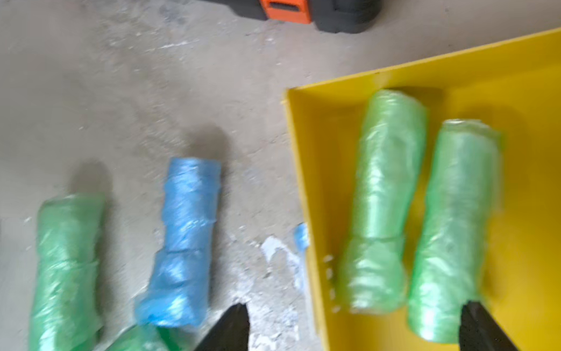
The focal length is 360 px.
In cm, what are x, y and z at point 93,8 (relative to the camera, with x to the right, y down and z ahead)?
(-16.6, -14.4, 35.2)

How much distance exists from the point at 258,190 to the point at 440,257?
16.5 centimetres

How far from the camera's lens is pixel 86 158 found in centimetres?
33.9

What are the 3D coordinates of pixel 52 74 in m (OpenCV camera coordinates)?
(-0.194, -0.086, 0.353)

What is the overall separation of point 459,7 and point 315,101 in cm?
19.8

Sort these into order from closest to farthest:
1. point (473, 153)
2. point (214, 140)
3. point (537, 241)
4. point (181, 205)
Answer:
point (473, 153) → point (537, 241) → point (181, 205) → point (214, 140)

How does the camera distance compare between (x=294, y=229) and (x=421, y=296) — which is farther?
(x=294, y=229)

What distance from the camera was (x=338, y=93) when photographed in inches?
7.42

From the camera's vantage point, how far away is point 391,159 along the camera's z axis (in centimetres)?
18.5

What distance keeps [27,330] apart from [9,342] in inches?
0.56

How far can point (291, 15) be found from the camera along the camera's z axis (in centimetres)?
28.1

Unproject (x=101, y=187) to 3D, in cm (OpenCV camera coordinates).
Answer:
(-14.0, 0.5, 33.5)

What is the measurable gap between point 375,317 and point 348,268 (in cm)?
5.1

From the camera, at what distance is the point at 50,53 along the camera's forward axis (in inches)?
13.97

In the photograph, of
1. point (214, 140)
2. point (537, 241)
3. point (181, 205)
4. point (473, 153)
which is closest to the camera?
point (473, 153)

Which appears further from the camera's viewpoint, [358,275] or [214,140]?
[214,140]

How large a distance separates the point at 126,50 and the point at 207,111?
92 mm

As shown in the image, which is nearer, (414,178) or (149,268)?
(414,178)

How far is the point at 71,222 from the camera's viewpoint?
0.985 ft

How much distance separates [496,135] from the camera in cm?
17.3

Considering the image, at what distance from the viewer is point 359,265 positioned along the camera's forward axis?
0.18 metres

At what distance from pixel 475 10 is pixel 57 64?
374mm

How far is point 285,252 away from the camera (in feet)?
0.99
